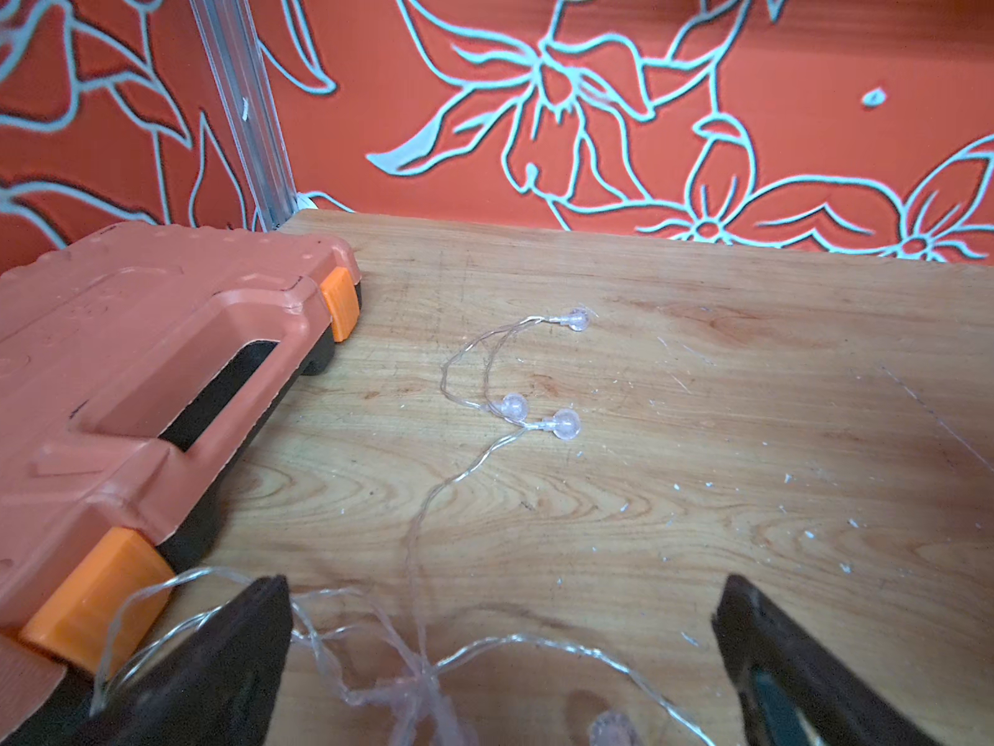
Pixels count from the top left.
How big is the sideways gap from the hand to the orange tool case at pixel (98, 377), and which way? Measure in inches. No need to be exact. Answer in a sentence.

The left-right offset of the orange tool case with respect to the end effector is 7 inches left.

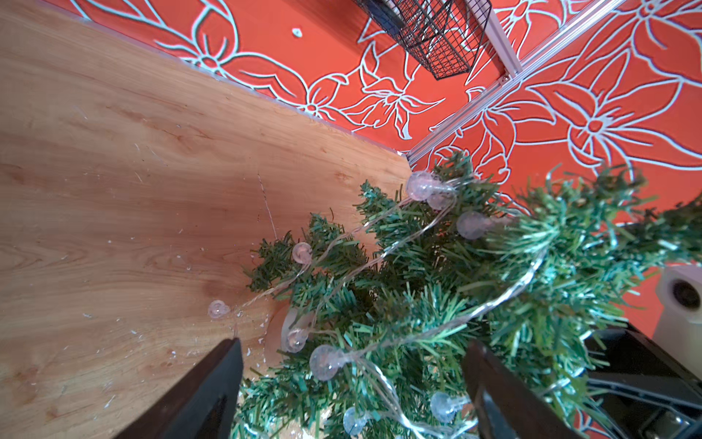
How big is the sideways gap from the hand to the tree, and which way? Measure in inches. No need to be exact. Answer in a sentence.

The left-right offset of the tree with respect to the end effector is 2 inches right.

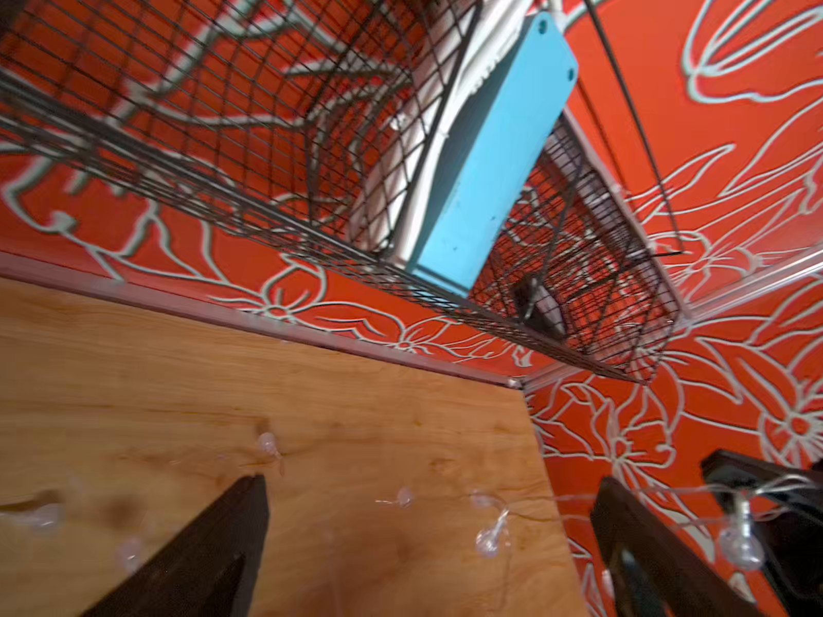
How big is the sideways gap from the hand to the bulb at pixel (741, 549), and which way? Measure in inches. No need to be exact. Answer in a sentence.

The left-right offset of the bulb at pixel (741, 549) with respect to the end effector is 6 inches right.

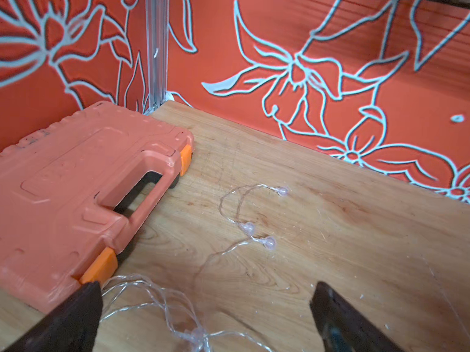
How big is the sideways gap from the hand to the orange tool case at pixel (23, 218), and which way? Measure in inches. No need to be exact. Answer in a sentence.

The left-right offset of the orange tool case with respect to the end effector is 7 inches left.

